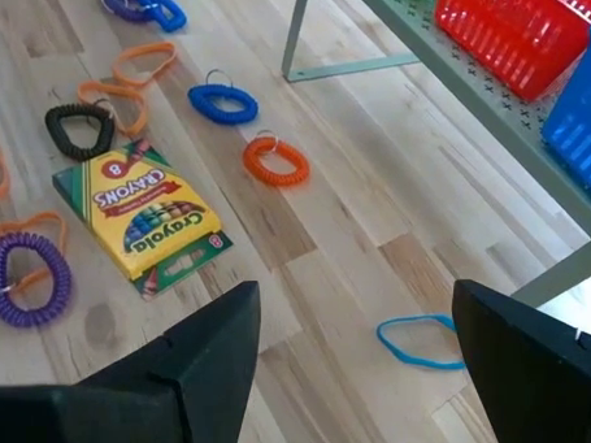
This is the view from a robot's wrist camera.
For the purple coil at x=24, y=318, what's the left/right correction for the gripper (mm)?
I'd say 184 millimeters left.
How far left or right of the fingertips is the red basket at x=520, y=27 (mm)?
Estimate: 100 millimeters right.
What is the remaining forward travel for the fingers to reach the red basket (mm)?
About 163 millimeters.
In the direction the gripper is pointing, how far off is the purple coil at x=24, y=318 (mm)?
Looks like 106 millimeters.
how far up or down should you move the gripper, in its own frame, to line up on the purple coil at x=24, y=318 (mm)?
Roughly 80 millimeters down.
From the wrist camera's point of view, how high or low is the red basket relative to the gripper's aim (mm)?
76 millimeters up.
